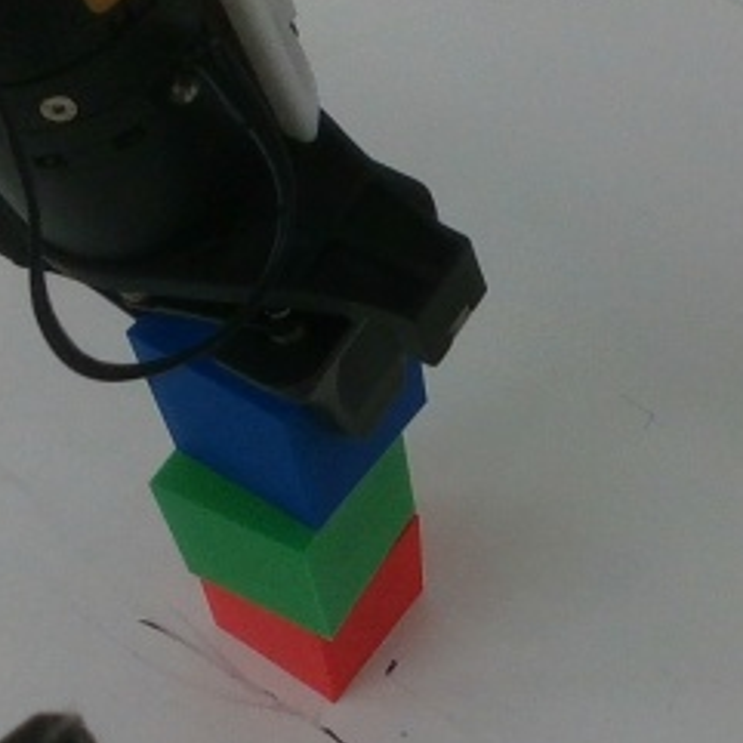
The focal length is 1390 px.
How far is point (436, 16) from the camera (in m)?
0.65
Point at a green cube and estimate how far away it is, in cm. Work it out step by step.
Location: (294, 565)
Opposite edges: (180, 549), (399, 537)
Apparent span = √((399 − 180)² + (549 − 537)²) = 219 px
Physical span ≈ 6.4 cm
Depth = focal length × physical span / apparent span = 1390 × 6.4 / 219 = 40.6 cm
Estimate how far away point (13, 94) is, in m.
0.21
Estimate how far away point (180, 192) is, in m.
0.25
